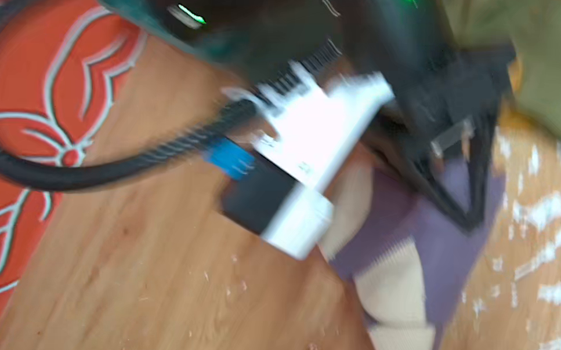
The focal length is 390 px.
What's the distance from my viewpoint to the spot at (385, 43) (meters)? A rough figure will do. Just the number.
0.18
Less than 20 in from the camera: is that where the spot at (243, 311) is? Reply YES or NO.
YES
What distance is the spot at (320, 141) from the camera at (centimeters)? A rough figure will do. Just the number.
19
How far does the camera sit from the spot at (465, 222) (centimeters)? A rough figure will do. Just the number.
22
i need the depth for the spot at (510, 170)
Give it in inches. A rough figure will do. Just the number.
10
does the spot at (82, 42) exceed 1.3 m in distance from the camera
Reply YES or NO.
NO
